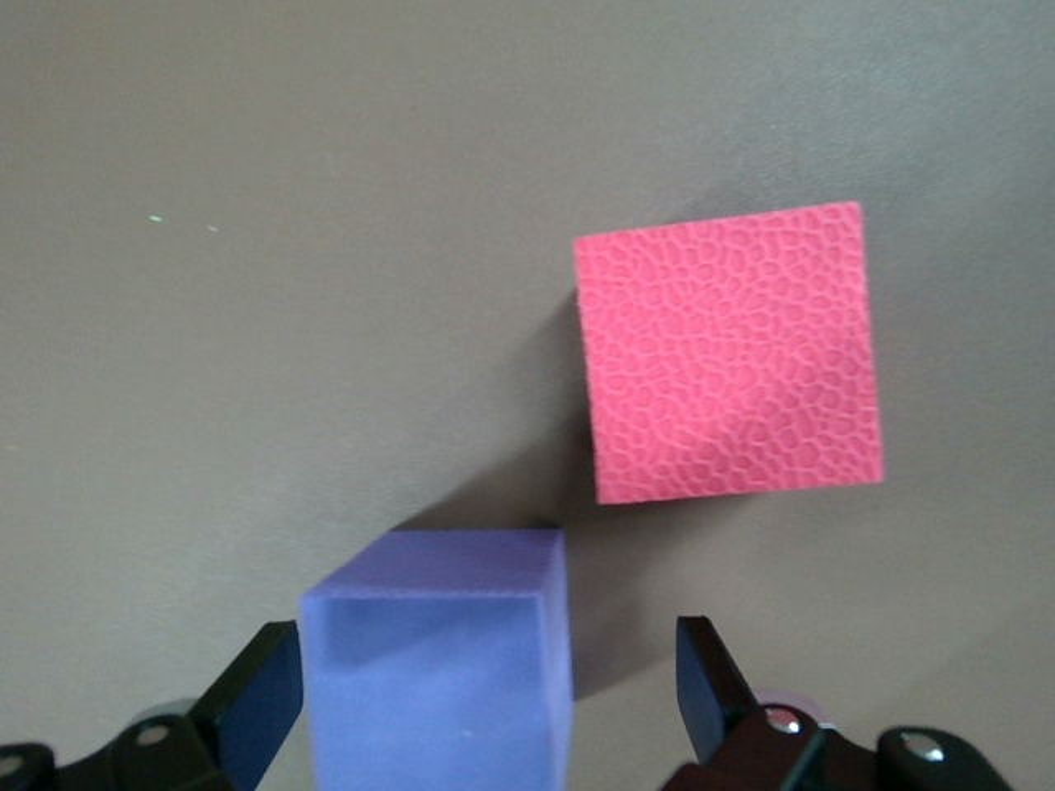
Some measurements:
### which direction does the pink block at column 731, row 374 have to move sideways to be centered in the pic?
left

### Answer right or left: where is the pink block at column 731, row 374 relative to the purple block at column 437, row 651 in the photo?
right

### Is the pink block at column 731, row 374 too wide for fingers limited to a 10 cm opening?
No

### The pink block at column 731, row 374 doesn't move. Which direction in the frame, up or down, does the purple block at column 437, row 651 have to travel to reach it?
up

